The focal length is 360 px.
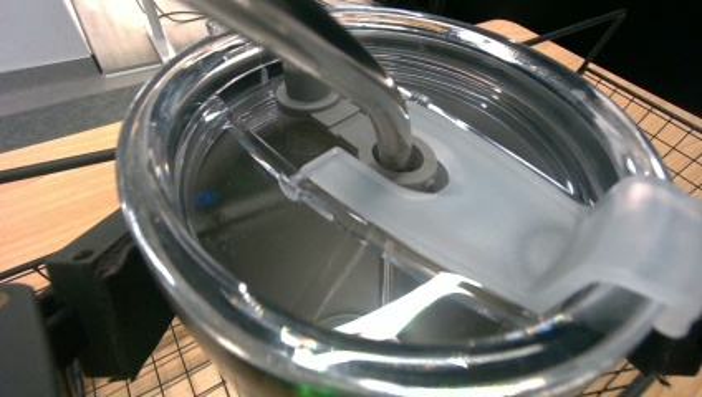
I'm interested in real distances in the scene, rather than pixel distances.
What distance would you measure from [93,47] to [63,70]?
193 mm

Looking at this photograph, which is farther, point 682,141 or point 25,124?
point 25,124

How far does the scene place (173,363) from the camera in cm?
18.2

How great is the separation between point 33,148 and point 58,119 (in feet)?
3.84

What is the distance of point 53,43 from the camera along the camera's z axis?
126.6 centimetres

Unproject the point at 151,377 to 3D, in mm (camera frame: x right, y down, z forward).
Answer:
(-99, 90, 177)

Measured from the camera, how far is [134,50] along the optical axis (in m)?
1.48

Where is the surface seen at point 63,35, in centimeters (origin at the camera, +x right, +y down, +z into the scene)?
(-101.9, -58.0, 126.9)

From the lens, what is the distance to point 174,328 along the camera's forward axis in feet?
0.63

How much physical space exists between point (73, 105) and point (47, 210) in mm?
1285

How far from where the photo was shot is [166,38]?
149.0 cm

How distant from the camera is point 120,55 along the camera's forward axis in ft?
4.76

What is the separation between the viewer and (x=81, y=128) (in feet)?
3.79

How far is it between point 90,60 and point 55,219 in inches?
59.45

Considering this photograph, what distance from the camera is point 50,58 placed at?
1.28 m
